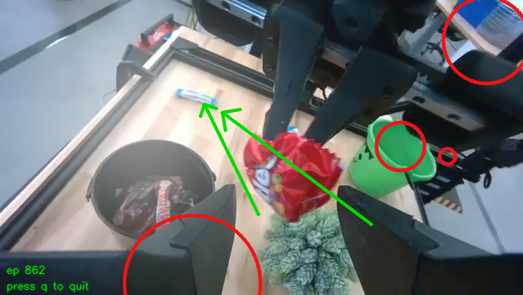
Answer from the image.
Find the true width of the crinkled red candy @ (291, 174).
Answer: 1.8 inches
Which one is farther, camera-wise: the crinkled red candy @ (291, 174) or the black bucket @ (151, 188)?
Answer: The black bucket
